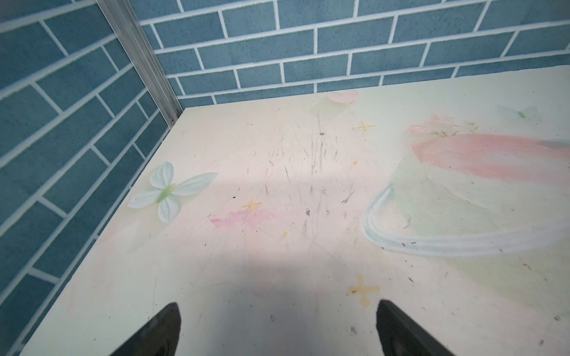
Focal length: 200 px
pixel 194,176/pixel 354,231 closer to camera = pixel 354,231
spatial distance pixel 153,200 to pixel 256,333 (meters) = 0.206
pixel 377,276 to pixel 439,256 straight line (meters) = 0.057
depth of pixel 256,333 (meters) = 0.155
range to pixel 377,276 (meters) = 0.168
